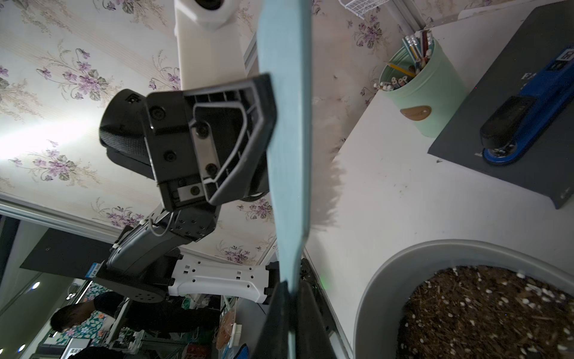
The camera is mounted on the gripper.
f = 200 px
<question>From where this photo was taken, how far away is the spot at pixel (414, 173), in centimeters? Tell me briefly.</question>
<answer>Relative to the camera, the spot at pixel (414, 173) sits at a depth of 41.7 cm.</answer>
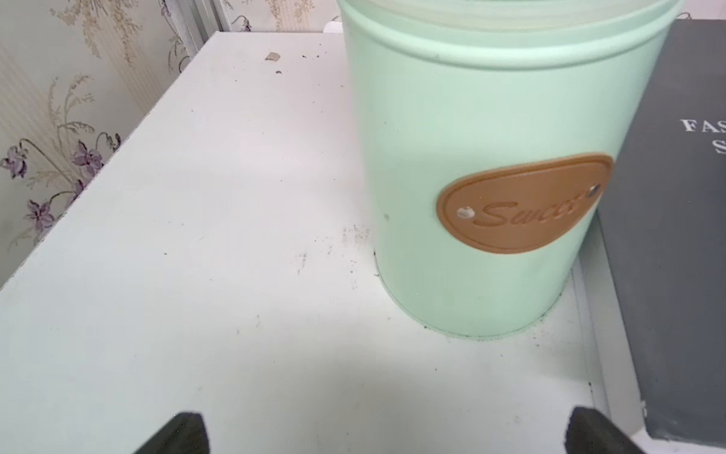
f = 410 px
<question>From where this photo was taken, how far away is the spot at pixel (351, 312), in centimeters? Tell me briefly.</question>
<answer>Relative to the camera, the spot at pixel (351, 312) sits at a depth of 20.8 cm.</answer>
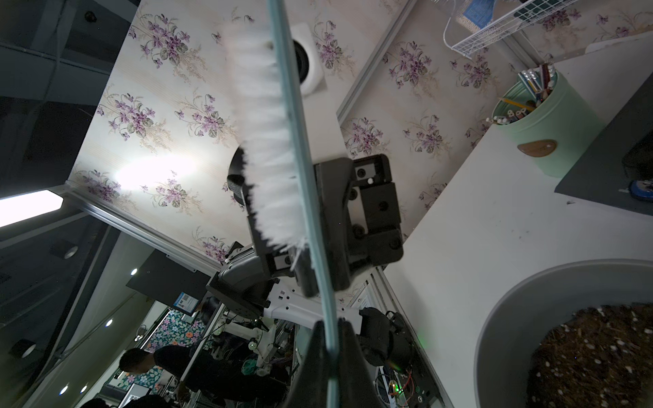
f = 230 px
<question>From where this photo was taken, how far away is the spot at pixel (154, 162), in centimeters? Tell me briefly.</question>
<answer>Relative to the camera, the spot at pixel (154, 162) sits at a depth of 68.7 cm.</answer>
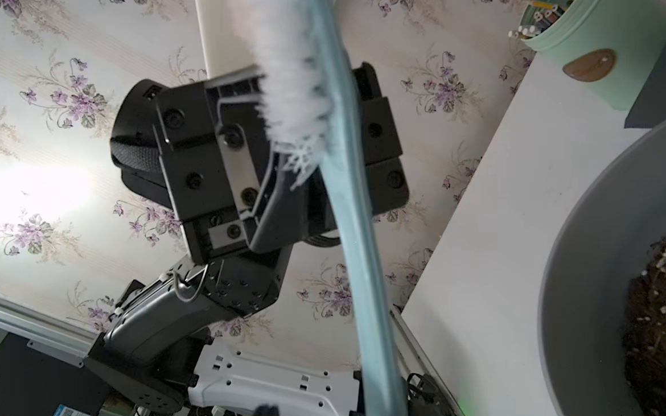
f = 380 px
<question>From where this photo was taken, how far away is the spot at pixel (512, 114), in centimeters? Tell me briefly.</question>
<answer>Relative to the camera, the spot at pixel (512, 114) sits at a depth of 65.1 cm.</answer>
